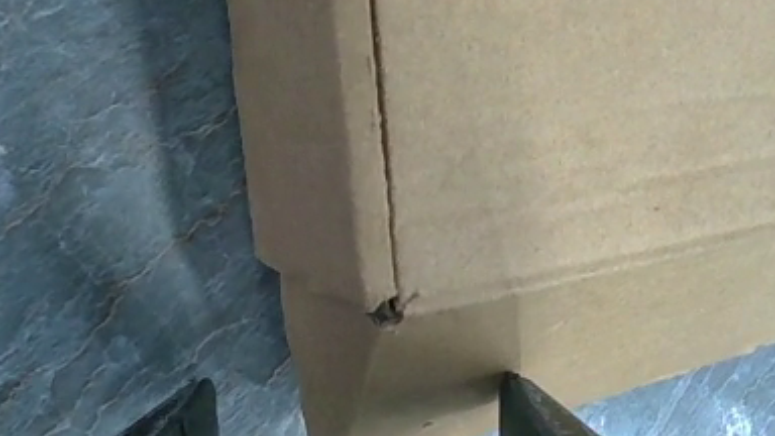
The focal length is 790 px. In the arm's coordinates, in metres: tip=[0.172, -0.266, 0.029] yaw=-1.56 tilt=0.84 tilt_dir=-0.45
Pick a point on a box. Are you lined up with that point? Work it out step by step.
Box: at (622, 97)
Spot straight below the gripper: (355, 404)
Offset right in the image ≈ 0.032 m
Offset up in the image ≈ 0.054 m
Image right, in the arm's axes = (cos(yaw), sin(yaw)) = (cos(-1.56), sin(-1.56)) = (0.011, -1.000)
Image up, in the arm's axes = (-sin(yaw), cos(yaw)) = (1.000, 0.011)
Move = offset right × image right + offset up × image up = 0.032 × (0.011, -1.000) + 0.054 × (1.000, 0.011) = (0.054, -0.031) m
New position = tip + move = (0.172, -0.266) + (0.054, -0.031) = (0.226, -0.297) m
Distance to move = √(0.054² + (-0.031)²) = 0.062 m
Lined up (within 0.02 m)? 0.062 ≥ 0.02, so no
